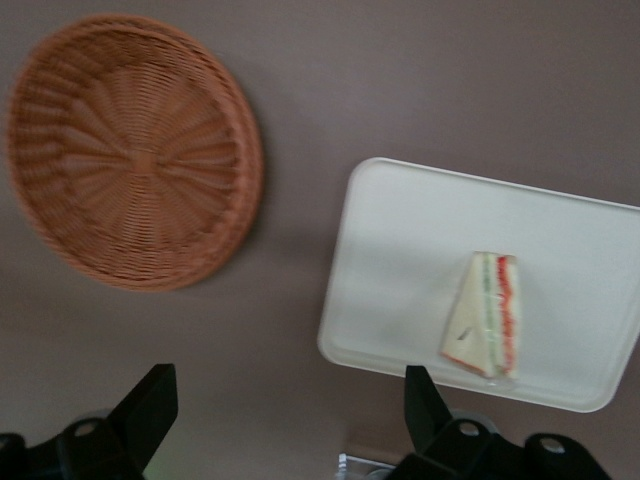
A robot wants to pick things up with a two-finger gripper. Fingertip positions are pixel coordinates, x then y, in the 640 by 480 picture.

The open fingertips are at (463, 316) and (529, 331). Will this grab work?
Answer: Yes

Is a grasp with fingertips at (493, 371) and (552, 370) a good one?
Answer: No

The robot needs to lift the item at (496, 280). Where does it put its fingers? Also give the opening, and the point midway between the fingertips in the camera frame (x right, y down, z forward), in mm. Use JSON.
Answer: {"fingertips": [[472, 317], [519, 328]], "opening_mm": 58, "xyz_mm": [211, 94, 469]}

